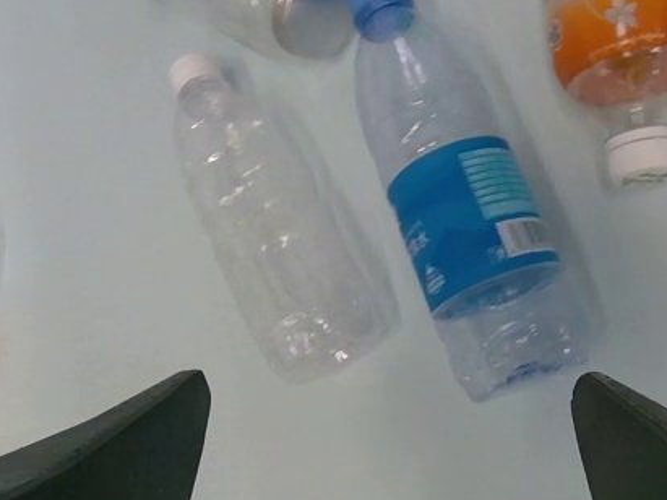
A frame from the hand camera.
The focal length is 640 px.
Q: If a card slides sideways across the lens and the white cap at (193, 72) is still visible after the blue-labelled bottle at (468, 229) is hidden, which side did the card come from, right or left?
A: right
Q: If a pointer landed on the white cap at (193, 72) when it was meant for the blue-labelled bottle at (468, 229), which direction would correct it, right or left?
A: right
